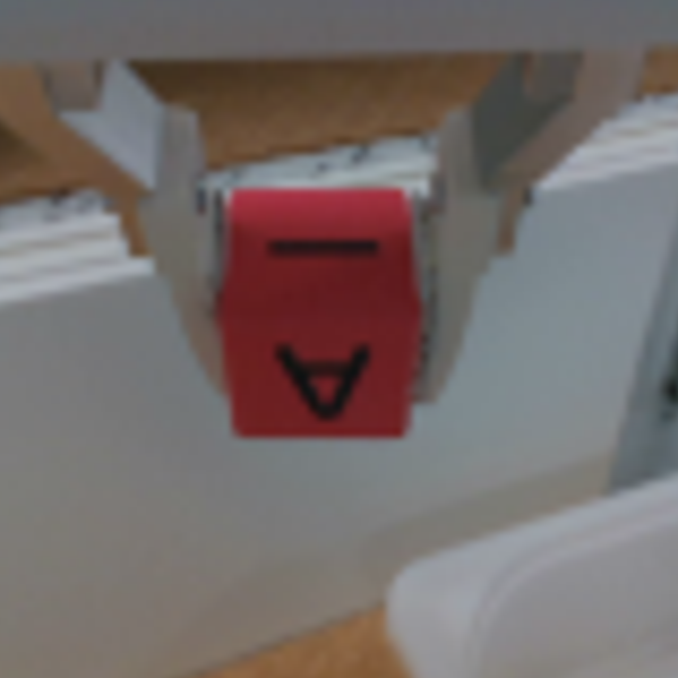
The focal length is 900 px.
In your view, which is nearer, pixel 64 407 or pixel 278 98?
pixel 64 407

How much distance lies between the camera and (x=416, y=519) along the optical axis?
47.4 centimetres

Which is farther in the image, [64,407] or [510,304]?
[510,304]

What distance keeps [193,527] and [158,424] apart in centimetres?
6.6

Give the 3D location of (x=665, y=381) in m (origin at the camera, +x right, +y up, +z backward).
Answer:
(0.369, -0.049, -1.021)

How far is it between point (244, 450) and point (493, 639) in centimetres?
14.0

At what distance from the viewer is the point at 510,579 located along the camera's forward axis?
39.5 cm

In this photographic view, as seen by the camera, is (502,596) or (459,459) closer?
(502,596)

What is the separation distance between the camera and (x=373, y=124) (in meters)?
0.404

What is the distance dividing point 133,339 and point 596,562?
0.232m

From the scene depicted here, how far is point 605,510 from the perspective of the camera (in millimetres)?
415

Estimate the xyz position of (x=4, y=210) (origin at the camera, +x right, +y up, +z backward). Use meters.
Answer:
(-0.125, 0.048, -0.342)

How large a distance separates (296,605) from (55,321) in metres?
0.222

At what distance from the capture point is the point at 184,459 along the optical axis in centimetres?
38.2

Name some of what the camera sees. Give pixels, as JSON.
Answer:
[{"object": "small pink-red block", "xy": [330, 321]}]

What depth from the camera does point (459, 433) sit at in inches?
17.57

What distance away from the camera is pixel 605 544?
411 millimetres

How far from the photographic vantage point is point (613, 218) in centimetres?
40.6
